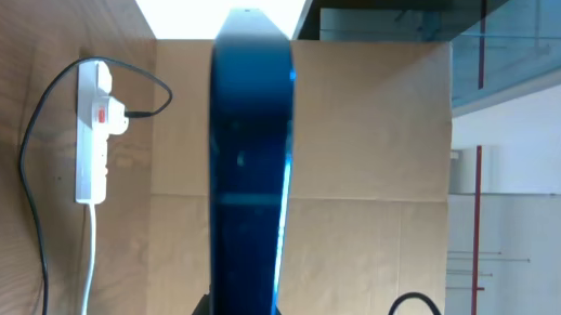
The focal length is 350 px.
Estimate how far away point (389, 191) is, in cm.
89.1
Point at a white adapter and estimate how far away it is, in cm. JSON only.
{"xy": [101, 118], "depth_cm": 47.2}
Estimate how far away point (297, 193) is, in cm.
90.3
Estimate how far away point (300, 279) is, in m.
0.913
